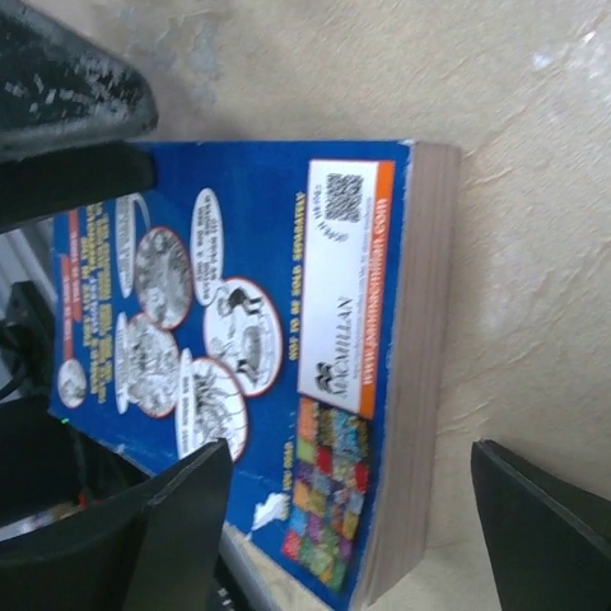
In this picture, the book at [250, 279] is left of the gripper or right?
Left.
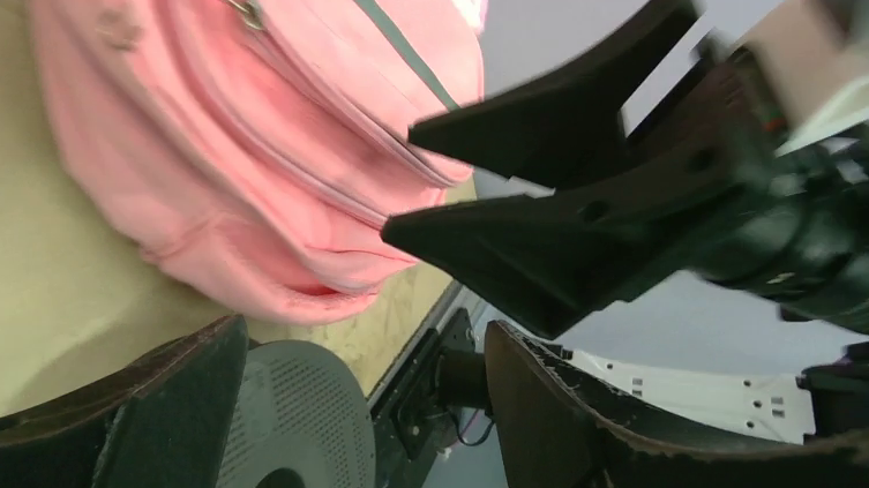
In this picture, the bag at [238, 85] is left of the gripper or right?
Left.
